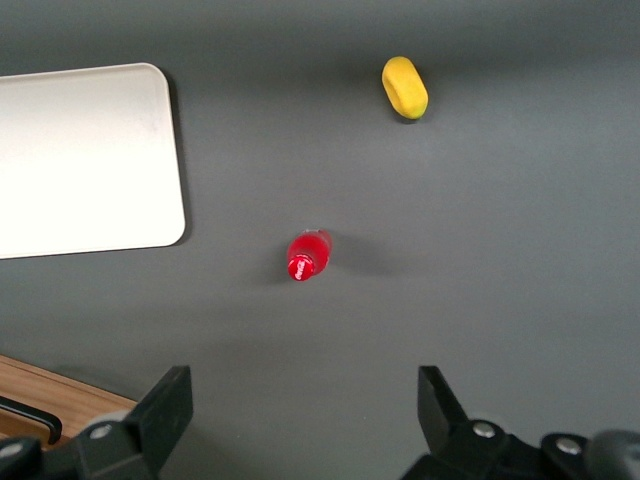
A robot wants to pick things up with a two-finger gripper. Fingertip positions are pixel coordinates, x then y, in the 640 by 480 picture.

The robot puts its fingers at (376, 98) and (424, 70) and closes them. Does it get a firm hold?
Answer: Yes

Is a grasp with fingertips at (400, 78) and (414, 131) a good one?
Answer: No

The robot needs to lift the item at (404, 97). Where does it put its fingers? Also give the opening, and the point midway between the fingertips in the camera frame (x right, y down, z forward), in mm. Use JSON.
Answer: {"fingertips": [[382, 101], [424, 80]], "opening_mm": 66, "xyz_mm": [112, -213, 547]}

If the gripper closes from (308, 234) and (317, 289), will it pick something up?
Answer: Yes

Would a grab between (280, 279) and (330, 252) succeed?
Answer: Yes

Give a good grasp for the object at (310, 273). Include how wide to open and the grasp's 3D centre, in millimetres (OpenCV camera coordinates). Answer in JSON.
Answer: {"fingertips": [[274, 262], [332, 254]], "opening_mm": 70, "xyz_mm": [-25, 22, 460]}

